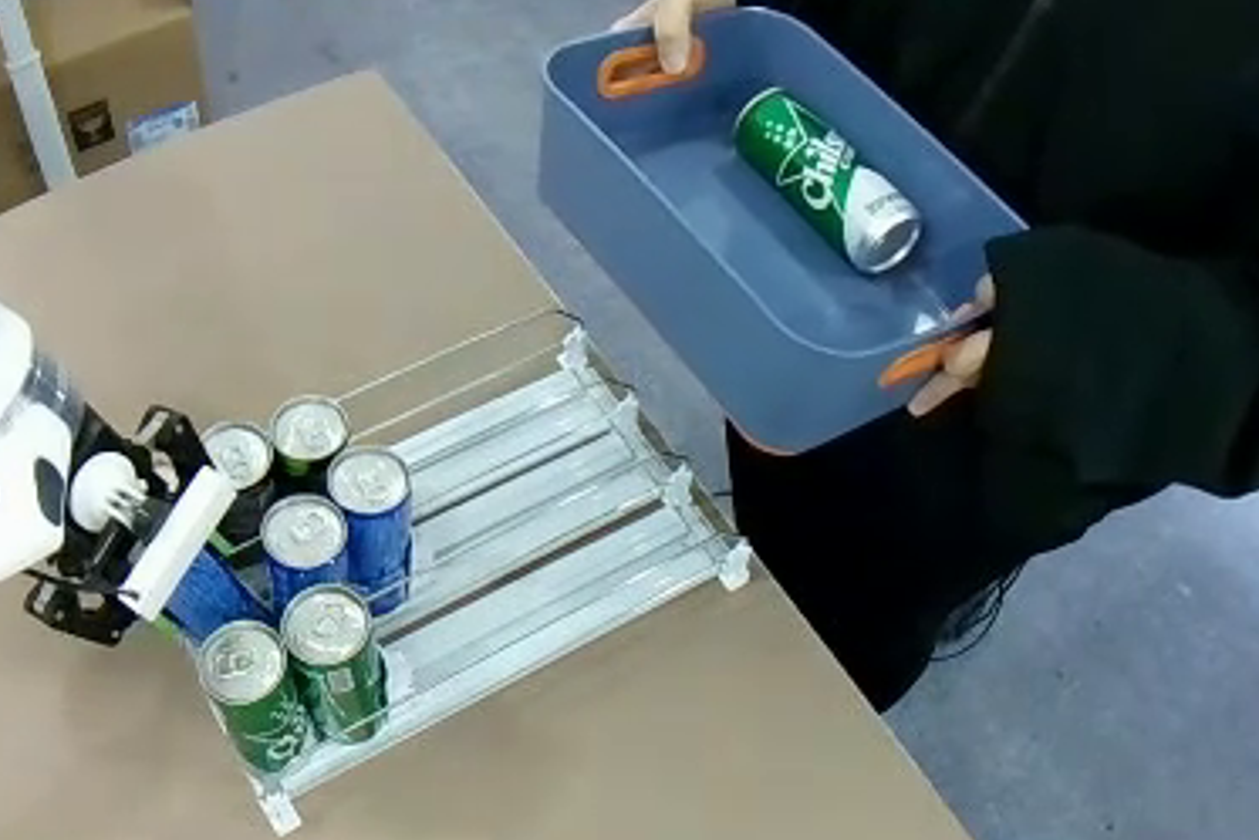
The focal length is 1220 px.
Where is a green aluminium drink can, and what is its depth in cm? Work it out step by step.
Location: (865, 220)
Edge pixels: (797, 212), (854, 154)
Apparent span = √((854 − 797)² + (212 − 154)²) = 81 px
True span ≈ 5.1 cm
Depth = focal length × true span / apparent span = 1220 × 5.1 / 81 = 76.8 cm
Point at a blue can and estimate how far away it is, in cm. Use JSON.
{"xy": [305, 527], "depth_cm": 70.1}
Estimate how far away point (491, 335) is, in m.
0.96
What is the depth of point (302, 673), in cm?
68.6
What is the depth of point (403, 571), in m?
0.81
